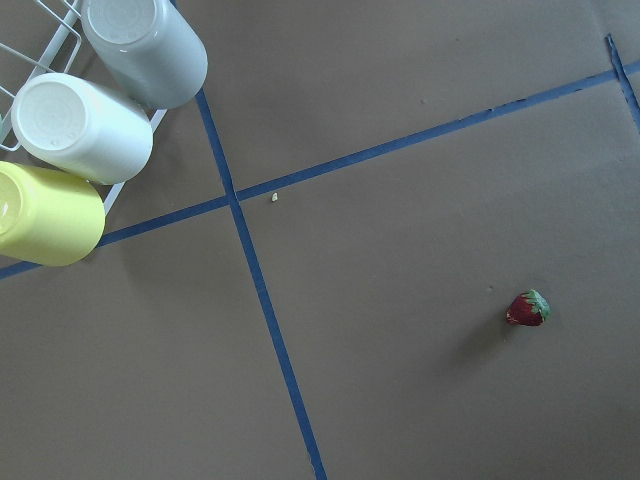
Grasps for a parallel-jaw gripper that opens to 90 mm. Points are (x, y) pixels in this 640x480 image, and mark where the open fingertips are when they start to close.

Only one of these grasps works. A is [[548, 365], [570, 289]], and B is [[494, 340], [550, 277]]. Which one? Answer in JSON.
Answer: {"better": "B", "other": "misses"}

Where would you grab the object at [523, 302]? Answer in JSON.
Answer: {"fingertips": [[519, 336], [526, 277]]}

